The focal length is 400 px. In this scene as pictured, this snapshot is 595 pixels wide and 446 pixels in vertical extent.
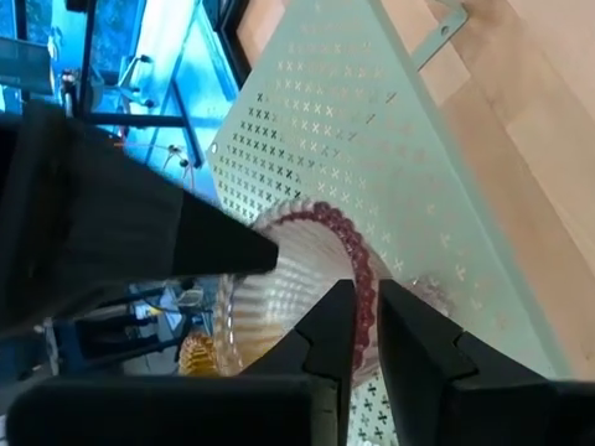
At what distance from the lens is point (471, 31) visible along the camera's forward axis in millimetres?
296

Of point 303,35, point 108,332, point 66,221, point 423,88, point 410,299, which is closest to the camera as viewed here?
point 410,299

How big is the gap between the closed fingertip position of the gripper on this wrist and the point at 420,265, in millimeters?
93

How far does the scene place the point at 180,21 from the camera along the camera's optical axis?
295.8 cm

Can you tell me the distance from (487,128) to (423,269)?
162 millimetres

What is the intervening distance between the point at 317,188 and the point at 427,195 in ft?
0.270

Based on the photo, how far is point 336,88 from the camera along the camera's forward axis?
225 mm

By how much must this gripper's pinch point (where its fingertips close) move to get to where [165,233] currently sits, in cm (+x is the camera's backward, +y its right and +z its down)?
(-1.0, -5.6, -1.7)

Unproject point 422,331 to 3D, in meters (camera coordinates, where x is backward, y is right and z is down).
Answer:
(-0.072, 0.023, 0.020)

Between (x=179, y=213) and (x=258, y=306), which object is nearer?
(x=179, y=213)

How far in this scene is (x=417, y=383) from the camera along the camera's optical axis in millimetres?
69

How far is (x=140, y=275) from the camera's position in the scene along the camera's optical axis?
0.389ft

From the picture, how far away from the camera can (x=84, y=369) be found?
2.765m

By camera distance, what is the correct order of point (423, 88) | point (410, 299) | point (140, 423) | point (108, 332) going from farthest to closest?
point (108, 332), point (423, 88), point (410, 299), point (140, 423)

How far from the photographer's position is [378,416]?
22.6 cm

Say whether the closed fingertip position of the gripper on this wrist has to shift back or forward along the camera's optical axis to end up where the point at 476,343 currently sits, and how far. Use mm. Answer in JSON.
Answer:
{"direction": "back", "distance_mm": 41}

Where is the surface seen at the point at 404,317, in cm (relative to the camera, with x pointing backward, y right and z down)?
(-7.9, 2.1, 1.9)

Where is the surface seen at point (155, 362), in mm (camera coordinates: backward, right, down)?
(-3436, -1183, 1172)

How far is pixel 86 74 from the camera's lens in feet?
6.602

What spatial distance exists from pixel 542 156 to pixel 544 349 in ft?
0.546

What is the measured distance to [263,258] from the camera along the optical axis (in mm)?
132

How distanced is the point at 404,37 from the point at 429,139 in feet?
0.697

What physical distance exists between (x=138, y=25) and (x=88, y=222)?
3.890m

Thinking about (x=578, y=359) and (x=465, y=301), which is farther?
(x=578, y=359)

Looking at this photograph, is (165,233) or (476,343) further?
(165,233)

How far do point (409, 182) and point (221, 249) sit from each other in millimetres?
105

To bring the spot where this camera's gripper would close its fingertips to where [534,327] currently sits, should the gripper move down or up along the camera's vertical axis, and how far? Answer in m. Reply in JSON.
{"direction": "down", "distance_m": 0.021}
